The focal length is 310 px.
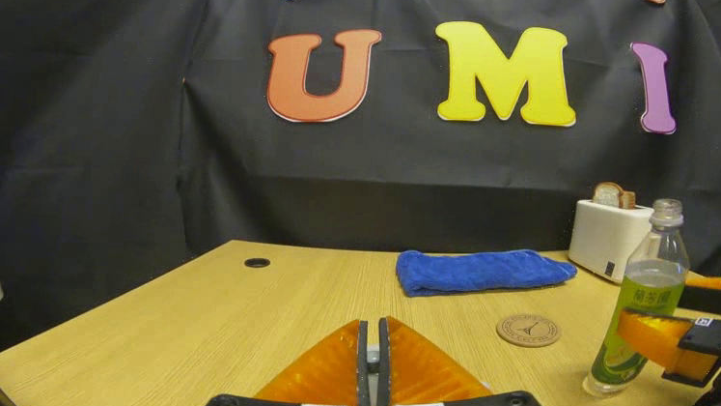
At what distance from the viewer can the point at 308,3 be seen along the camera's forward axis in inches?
29.40

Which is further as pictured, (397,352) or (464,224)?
(464,224)

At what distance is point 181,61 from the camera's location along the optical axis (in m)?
0.746

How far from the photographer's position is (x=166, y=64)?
0.700 meters

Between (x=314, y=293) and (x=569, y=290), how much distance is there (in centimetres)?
45.0

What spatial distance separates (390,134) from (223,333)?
58.1 centimetres

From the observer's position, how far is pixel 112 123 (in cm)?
58.9

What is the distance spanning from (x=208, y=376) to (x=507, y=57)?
0.879m

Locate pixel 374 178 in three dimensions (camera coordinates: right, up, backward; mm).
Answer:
(31, 65, -714)

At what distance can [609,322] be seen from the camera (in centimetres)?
30.3

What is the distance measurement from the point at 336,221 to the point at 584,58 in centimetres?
81.4

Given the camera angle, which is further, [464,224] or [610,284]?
[464,224]

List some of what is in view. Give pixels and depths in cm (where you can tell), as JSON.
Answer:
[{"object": "round brown coaster", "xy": [527, 331], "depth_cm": 32.7}, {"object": "folded blue towel", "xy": [482, 271], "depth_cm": 51.4}, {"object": "bottle", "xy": [642, 304]}, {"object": "white toaster", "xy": [607, 237], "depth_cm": 45.3}]

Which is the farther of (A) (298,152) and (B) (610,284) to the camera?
(A) (298,152)

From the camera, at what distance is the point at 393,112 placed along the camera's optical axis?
70.4 cm

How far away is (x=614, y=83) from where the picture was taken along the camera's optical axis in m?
0.535

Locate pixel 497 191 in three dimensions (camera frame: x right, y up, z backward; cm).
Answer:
(31.2, 2.7, -65.3)

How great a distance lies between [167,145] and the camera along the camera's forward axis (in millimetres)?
755
